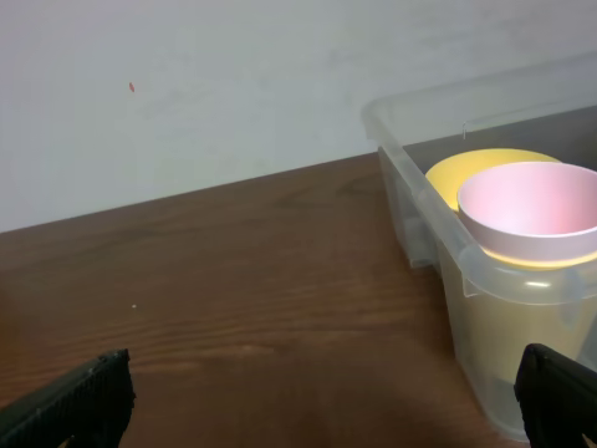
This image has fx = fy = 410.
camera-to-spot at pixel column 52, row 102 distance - 56.6 cm.
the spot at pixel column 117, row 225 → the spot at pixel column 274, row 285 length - 31.1 cm.
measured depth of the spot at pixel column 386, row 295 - 35.1 cm.
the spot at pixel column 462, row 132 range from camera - 37.9 cm.
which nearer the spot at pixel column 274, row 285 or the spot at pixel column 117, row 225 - The spot at pixel column 274, row 285.
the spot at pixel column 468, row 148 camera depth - 39.0 cm.
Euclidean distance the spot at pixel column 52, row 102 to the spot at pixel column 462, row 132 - 53.4 cm.
